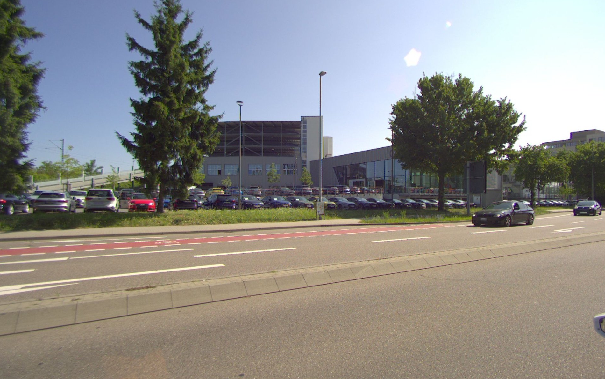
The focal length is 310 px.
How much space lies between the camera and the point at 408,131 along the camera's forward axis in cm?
2922

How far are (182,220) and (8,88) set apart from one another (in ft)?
30.9

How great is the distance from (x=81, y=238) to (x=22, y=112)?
24.8 ft

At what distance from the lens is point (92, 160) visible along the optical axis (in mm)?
76205

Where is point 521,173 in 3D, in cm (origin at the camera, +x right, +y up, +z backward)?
(3027, 210, -4321)

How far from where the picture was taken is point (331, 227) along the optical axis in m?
16.2

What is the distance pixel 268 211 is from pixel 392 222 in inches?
331

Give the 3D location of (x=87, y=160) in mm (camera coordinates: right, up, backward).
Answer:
(-52328, 6608, -76627)

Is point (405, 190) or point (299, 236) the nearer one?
point (299, 236)

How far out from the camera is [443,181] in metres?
34.0

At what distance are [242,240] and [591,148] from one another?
6584 centimetres

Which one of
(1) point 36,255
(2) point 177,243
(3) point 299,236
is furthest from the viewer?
(3) point 299,236

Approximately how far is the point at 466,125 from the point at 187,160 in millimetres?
23559

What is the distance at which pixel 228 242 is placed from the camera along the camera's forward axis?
10214 millimetres

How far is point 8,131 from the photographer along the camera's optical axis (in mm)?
14233

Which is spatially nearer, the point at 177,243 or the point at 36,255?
the point at 36,255

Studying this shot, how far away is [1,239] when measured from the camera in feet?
38.8

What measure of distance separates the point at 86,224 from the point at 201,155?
710 cm

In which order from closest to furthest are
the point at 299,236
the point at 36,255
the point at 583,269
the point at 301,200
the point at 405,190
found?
the point at 583,269
the point at 36,255
the point at 299,236
the point at 301,200
the point at 405,190

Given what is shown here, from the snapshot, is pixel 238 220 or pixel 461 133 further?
pixel 461 133

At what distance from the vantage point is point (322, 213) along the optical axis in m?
23.9

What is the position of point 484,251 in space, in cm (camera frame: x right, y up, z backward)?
(449, -147, -769)

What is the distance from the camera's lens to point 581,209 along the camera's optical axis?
30573 millimetres
